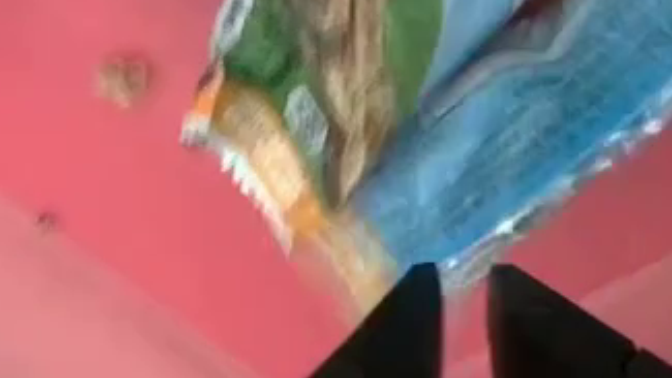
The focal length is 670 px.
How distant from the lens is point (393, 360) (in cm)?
7.0

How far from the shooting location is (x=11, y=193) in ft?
0.602

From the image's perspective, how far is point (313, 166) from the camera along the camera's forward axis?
0.116 meters

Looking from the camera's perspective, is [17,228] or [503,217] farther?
[17,228]

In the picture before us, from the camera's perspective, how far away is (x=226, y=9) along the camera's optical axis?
12.1 centimetres

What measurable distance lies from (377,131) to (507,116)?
2.1 centimetres

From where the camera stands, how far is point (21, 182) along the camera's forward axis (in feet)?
0.592

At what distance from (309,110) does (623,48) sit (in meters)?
0.051

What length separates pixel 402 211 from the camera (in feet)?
0.371

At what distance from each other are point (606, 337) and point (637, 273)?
0.266ft

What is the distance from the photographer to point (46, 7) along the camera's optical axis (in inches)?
5.72

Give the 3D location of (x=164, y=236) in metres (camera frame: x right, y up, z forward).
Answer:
(-0.044, -0.012, 0.179)

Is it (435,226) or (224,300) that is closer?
(435,226)

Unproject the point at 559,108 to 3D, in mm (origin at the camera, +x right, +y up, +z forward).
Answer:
(34, 12, 100)

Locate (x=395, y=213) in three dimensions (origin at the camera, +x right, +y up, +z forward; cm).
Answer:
(1.0, -0.4, 11.4)

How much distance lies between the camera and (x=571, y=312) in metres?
0.082

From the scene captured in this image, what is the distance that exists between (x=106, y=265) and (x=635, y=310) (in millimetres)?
140

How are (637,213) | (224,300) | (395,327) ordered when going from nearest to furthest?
(395,327) → (637,213) → (224,300)

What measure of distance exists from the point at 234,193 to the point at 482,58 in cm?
7.8

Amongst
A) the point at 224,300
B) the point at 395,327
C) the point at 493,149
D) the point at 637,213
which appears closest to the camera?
the point at 395,327

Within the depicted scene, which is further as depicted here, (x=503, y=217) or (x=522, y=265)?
(x=522, y=265)

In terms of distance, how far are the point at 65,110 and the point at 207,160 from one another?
3.5 cm

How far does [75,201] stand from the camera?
0.589ft
